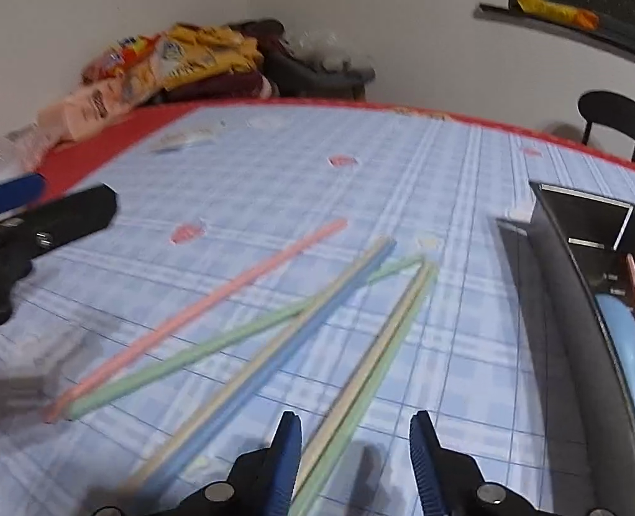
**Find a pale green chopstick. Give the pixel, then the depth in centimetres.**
(383,372), 16.7cm

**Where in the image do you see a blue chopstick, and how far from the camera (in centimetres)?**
(263,368), 17.3cm

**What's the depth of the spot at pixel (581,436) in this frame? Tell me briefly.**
About 12.7cm.

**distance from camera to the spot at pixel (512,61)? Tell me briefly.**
Close to 94.6cm.

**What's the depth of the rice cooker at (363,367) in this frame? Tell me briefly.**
I can't tell, because I don't see any rice cooker.

